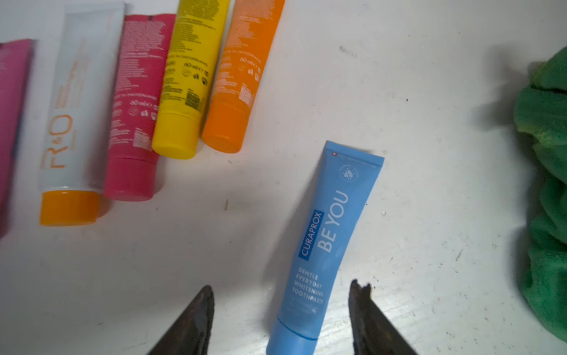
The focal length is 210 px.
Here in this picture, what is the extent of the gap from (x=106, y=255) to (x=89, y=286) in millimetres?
21

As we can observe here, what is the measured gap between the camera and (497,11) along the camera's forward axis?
20.9cm

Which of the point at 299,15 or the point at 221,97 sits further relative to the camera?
the point at 299,15

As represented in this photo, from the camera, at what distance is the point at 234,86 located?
14.9 centimetres

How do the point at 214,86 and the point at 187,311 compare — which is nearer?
the point at 187,311

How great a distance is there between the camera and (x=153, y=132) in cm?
14.6

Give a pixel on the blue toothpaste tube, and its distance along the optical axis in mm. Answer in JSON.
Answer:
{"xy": [327, 244], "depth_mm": 144}

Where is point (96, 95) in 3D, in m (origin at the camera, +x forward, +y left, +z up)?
(0.148, 0.135, 0.055)

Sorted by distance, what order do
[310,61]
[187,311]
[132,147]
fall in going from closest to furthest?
[187,311], [132,147], [310,61]

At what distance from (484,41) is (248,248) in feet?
0.916

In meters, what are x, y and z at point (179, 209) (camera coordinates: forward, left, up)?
(0.157, 0.078, -0.022)

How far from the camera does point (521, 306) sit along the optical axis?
166 mm

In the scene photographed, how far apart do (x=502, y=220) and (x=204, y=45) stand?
0.272m

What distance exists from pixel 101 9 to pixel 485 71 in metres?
0.342

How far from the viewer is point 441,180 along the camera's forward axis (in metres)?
0.176

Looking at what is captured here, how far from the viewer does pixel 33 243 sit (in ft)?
0.476

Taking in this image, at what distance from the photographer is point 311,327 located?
0.443ft

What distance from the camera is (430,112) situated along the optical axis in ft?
0.609
